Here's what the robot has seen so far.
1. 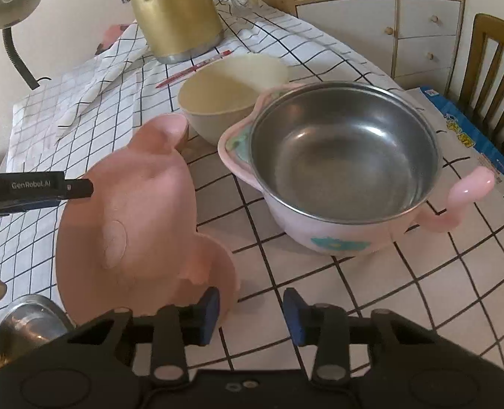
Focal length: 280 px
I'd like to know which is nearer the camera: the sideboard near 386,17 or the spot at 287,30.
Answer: the spot at 287,30
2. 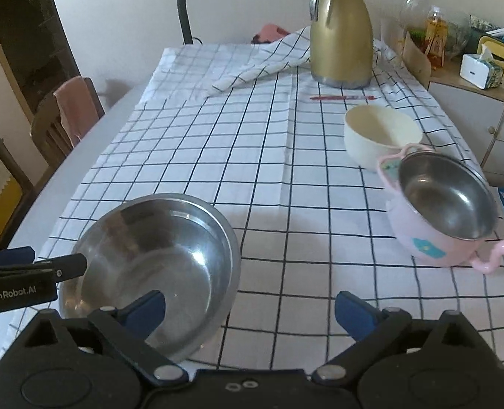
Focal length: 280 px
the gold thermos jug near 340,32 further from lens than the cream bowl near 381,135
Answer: yep
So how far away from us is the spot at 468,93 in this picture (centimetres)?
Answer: 52.7 cm
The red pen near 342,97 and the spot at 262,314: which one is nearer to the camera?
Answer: the spot at 262,314
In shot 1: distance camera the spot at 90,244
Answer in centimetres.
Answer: 23.9 cm
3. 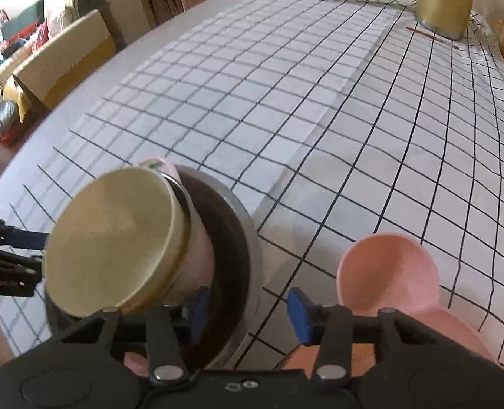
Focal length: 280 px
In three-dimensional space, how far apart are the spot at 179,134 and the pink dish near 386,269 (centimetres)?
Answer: 24.1 cm
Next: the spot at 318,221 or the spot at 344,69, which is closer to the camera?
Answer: the spot at 318,221
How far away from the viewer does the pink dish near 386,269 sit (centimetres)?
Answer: 15.6 cm
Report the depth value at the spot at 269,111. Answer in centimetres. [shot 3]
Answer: 29.8 cm
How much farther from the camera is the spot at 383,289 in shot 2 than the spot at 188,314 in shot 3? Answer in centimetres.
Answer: 15.8 cm
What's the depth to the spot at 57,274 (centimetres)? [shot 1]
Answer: 18.6 cm
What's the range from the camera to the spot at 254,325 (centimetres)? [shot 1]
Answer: 18.0 cm
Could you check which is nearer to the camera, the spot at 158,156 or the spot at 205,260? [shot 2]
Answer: the spot at 205,260
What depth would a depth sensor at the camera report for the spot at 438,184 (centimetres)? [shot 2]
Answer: 27.4 cm
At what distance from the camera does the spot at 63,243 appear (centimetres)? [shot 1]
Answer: 20.5 cm
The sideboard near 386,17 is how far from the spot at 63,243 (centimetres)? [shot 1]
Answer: 80.6 cm
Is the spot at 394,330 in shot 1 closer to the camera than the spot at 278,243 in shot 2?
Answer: yep
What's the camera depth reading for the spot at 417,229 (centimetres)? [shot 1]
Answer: 18.8 cm
